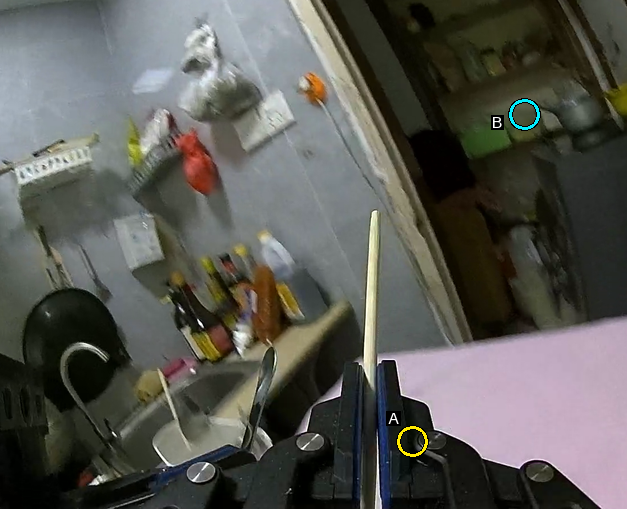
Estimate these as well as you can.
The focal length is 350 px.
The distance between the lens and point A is eight centimetres.
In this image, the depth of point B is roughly one hundred fifty-three centimetres.
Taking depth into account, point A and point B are one hundred ninety-eight centimetres apart.
